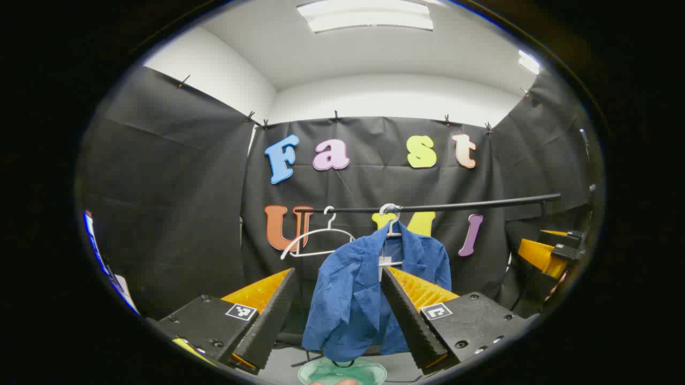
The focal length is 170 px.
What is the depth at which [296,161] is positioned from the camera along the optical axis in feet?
3.287

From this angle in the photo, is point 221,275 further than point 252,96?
No

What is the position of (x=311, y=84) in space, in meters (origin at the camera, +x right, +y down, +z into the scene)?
(-0.424, -1.819, 1.949)

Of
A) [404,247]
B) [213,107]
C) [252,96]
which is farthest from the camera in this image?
[252,96]

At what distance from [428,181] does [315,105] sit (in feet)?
5.599

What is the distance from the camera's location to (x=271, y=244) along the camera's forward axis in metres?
0.885

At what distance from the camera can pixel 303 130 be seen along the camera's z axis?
1.092 metres

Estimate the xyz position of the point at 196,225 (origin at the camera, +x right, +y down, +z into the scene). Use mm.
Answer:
(-728, 169, 615)

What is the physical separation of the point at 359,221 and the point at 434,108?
1403 mm

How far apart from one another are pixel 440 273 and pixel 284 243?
776 millimetres

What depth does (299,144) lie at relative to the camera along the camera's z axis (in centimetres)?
104.3

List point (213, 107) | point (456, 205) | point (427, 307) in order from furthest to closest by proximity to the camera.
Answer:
point (213, 107)
point (456, 205)
point (427, 307)

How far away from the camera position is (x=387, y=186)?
87.9cm

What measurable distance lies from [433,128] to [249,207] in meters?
1.274

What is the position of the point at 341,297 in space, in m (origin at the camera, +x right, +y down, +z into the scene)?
(0.001, 0.278, 0.344)

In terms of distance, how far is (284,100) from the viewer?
1993 mm

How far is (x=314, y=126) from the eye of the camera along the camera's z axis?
1097mm

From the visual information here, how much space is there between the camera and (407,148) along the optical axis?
91.0cm

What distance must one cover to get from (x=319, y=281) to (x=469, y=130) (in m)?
1.198

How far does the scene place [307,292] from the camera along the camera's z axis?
31.65 inches

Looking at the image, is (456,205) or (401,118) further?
(401,118)

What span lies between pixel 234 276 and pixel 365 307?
77.9cm

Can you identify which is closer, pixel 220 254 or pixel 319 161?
pixel 220 254
